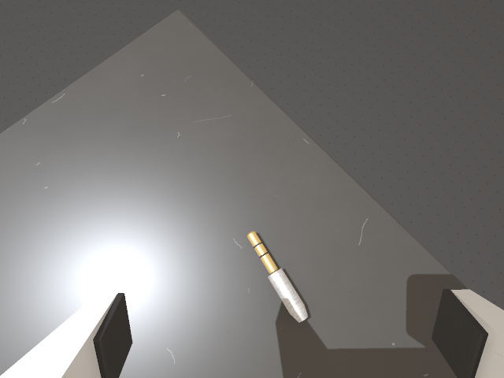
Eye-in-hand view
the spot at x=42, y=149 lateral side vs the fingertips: Left.
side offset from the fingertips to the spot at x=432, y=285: 11.1 cm to the right.
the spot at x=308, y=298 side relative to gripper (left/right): Right.
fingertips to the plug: 12.3 cm.
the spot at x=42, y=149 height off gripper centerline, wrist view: 0.3 cm up.
